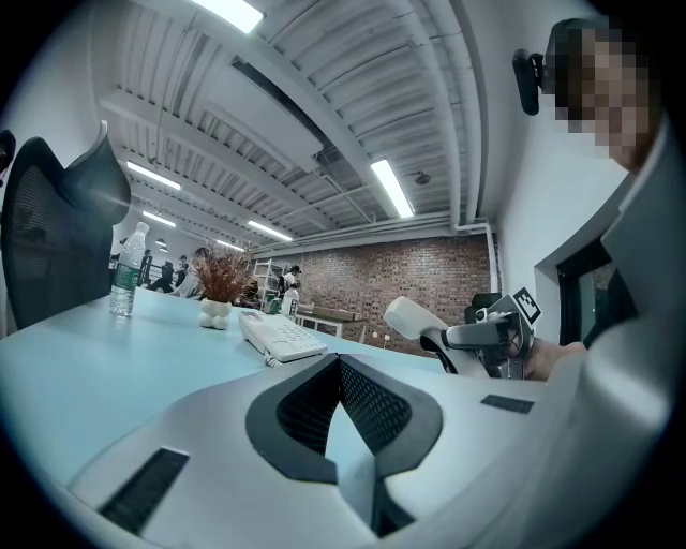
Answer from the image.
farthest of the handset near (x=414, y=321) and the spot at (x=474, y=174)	spot at (x=474, y=174)
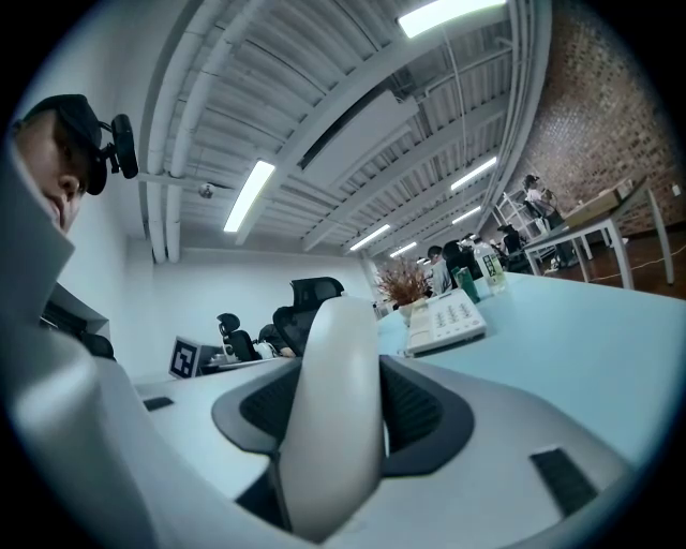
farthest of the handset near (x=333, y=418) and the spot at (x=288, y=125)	spot at (x=288, y=125)
